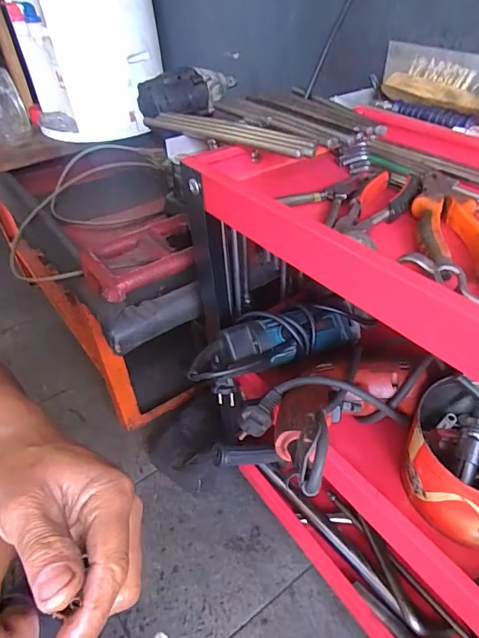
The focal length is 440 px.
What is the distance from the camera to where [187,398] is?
0.875m

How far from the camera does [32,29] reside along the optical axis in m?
0.868

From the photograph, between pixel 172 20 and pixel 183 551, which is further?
pixel 172 20

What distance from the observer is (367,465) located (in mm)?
512

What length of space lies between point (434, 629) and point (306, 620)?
0.581 ft

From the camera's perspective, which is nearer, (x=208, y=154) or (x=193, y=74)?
(x=208, y=154)

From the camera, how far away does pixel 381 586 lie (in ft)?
1.743

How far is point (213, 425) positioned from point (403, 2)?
2.242 feet

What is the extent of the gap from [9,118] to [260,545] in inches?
36.66

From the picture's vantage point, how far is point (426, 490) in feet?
1.289

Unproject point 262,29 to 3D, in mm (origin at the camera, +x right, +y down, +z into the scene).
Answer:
(46, -542, 857)

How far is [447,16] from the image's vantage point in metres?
0.506

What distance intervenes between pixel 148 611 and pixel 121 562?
0.499 metres

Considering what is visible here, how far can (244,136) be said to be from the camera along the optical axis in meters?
0.441

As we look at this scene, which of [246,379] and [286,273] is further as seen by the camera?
[286,273]

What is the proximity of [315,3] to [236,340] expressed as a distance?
0.614 m

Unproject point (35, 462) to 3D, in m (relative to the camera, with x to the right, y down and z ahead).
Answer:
(-0.114, 0.081, 0.246)

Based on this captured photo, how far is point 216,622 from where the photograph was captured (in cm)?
59.6

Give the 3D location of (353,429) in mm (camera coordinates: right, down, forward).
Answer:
(141, 139, 529)

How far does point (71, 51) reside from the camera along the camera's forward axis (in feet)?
2.847

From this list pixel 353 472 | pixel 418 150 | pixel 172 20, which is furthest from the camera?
pixel 172 20

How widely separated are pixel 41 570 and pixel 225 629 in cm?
50.6

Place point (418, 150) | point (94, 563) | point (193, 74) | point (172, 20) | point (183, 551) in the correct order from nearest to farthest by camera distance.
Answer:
point (94, 563)
point (418, 150)
point (193, 74)
point (183, 551)
point (172, 20)
